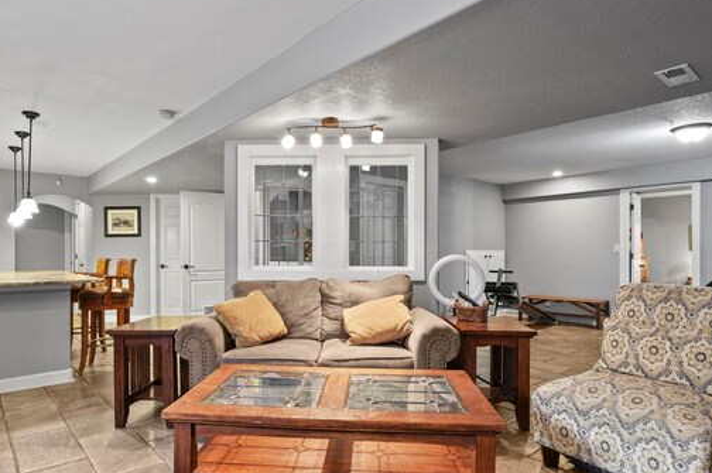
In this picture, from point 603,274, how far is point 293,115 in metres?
5.72

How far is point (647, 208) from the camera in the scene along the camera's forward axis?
8.12 m

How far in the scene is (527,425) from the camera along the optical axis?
2.78m

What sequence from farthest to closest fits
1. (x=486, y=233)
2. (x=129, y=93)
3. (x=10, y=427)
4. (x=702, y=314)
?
(x=486, y=233) > (x=129, y=93) > (x=10, y=427) > (x=702, y=314)

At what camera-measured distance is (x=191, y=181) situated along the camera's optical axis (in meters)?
5.67

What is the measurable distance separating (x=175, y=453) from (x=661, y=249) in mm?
8907

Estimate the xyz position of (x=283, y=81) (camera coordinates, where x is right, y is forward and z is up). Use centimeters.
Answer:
(-47, 284, 99)

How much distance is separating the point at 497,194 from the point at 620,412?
6.31 metres

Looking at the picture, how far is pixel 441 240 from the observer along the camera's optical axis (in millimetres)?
6924

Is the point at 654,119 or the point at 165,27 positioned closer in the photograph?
the point at 165,27

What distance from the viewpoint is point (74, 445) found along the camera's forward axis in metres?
2.37

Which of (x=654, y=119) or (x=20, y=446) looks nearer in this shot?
(x=20, y=446)

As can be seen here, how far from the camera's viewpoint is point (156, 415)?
2.84 meters

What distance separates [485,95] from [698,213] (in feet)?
15.1

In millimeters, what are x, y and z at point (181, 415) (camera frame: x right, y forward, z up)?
(-665, 1600, -683)

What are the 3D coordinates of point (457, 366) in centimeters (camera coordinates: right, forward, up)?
(69, 303, -89)

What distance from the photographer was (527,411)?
9.17ft

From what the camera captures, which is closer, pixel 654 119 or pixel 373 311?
pixel 373 311

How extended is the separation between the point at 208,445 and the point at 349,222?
2.40 m

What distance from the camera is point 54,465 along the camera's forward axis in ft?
7.02

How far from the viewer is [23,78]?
301 cm

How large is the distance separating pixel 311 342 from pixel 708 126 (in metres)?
3.95

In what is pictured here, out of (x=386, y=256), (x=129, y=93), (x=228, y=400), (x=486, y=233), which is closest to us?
(x=228, y=400)
